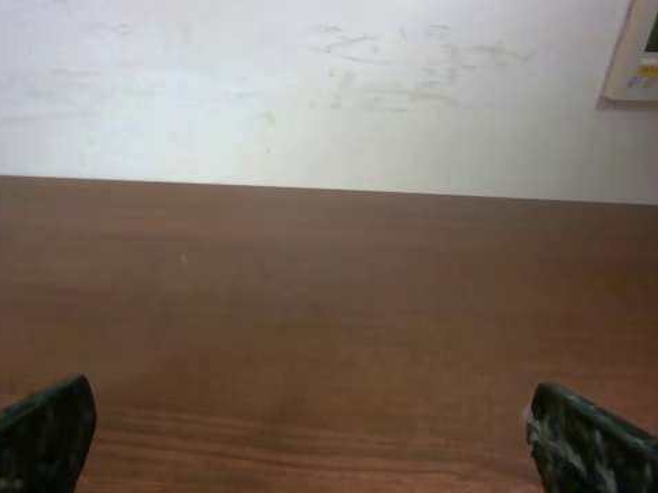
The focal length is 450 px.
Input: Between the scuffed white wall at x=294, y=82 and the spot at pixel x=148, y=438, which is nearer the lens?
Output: The nearer one is the spot at pixel x=148, y=438.
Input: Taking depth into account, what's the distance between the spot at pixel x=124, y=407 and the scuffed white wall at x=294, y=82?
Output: Roughly 0.417 m.
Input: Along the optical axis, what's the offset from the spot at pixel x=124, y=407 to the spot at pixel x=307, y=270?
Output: by 0.153 m
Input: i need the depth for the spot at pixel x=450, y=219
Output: Approximately 0.560 m.
